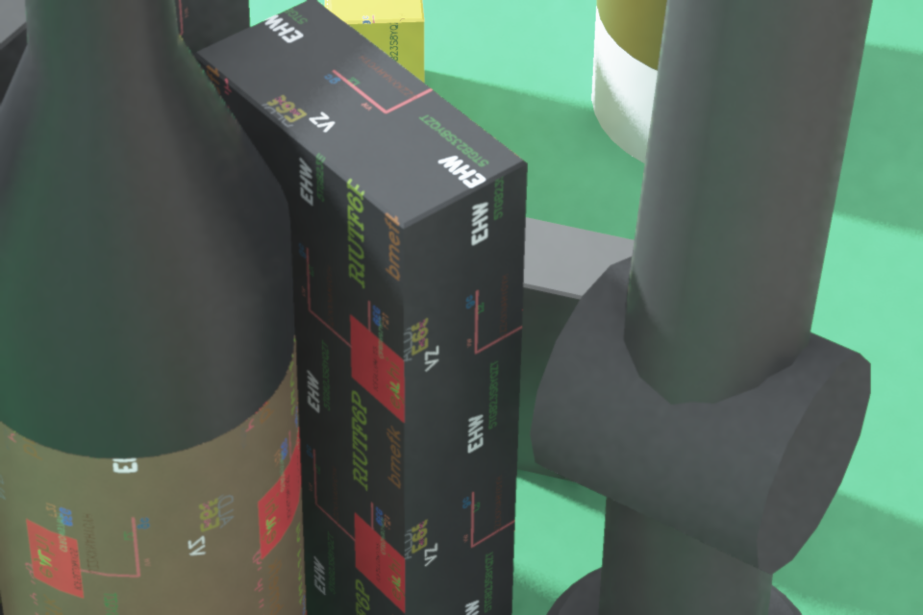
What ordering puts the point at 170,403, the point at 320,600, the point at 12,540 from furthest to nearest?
the point at 320,600, the point at 12,540, the point at 170,403

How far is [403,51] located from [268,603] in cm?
24.5

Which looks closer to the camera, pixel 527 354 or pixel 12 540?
pixel 12 540

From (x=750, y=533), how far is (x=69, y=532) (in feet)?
0.515

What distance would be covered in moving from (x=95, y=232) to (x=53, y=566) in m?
0.101

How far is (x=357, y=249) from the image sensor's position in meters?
0.669

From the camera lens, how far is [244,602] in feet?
2.255

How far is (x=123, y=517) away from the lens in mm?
653

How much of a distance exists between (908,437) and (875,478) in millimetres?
20

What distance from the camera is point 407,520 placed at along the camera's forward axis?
0.713 metres

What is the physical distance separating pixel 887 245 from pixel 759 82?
32.3cm

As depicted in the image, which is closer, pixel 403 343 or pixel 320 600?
pixel 403 343

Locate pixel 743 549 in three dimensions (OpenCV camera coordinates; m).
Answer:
(0.066, 0.056, 0.669)

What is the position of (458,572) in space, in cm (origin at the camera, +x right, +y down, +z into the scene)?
(-0.1, 6.9, 74.2)

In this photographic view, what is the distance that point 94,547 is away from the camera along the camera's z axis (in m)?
0.661

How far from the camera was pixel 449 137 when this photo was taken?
669mm

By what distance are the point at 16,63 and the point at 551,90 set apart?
0.351 m

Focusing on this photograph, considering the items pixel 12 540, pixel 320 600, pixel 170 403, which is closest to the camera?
pixel 170 403

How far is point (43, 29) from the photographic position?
0.591m

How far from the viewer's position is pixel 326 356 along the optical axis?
0.707m

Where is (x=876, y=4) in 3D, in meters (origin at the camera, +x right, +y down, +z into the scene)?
(0.147, -0.108, 1.016)

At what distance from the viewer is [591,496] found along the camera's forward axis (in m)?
0.839

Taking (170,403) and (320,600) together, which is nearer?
(170,403)
